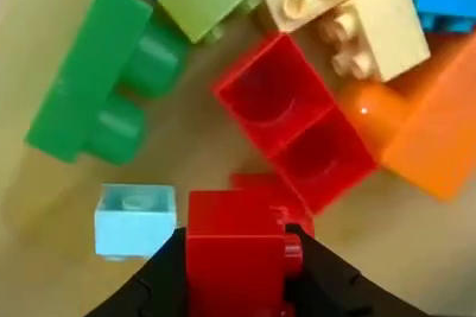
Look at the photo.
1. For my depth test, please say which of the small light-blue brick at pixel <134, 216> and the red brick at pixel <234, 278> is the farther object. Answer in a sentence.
Between the small light-blue brick at pixel <134, 216> and the red brick at pixel <234, 278>, the more distant from the lens is the small light-blue brick.
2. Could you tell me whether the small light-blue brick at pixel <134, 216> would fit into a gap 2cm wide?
no
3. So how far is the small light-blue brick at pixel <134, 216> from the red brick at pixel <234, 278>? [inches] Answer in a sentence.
The estimated distance from the red brick at pixel <234, 278> to the small light-blue brick at pixel <134, 216> is 3.3in.
